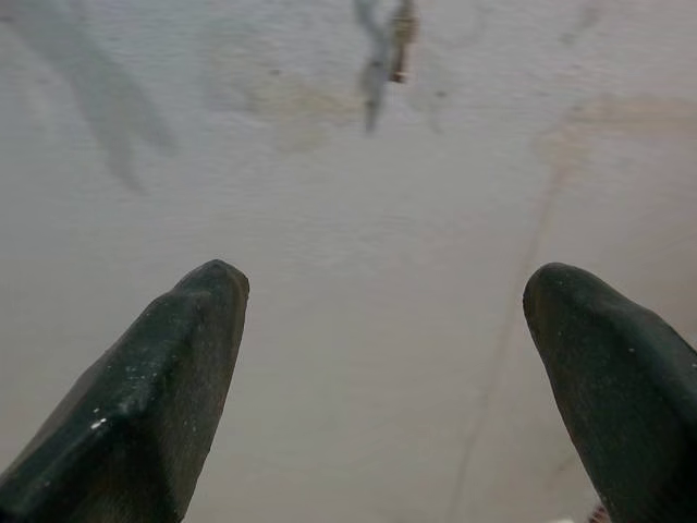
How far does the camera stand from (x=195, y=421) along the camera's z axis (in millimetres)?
72

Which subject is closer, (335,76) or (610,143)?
(335,76)

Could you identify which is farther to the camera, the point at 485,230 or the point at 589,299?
the point at 485,230

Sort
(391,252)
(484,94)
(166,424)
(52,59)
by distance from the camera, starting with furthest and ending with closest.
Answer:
(391,252) → (484,94) → (52,59) → (166,424)

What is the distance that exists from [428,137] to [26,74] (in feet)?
0.823

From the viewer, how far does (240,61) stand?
268 millimetres

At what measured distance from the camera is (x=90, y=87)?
0.858ft

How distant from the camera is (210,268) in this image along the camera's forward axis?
9.2 centimetres

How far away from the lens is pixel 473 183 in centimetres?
34.5

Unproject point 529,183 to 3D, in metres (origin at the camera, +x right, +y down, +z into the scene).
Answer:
(0.148, -0.058, 0.355)

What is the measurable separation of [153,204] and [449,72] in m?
0.222

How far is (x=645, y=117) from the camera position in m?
0.337

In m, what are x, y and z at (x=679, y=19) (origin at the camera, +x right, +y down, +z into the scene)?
(0.225, -0.160, 0.298)

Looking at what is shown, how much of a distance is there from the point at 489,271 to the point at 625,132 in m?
0.154

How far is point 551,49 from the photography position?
0.969ft

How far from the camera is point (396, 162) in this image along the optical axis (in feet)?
1.063

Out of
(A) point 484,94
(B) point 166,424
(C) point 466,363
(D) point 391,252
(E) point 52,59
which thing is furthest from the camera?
(C) point 466,363

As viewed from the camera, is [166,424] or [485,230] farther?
[485,230]

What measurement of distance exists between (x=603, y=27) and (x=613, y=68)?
3.2cm

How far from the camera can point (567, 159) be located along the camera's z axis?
348mm

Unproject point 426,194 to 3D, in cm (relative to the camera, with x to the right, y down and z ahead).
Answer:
(6.3, -4.8, 34.4)

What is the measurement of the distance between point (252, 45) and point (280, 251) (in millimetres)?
150

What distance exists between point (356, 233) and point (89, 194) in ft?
0.628
